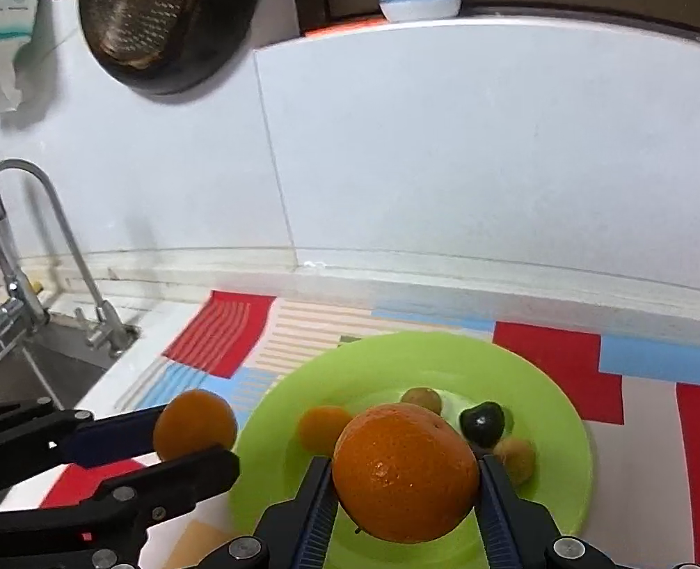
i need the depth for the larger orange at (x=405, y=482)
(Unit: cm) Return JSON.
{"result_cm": 9.5}
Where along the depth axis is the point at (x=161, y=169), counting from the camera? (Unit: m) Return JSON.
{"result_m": 0.417}
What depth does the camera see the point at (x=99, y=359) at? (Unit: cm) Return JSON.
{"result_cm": 45.2}
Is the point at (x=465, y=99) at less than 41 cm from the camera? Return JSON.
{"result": true}
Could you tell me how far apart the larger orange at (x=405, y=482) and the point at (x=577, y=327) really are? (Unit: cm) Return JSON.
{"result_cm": 26.9}
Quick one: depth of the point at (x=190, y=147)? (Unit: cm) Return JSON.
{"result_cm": 38.8}
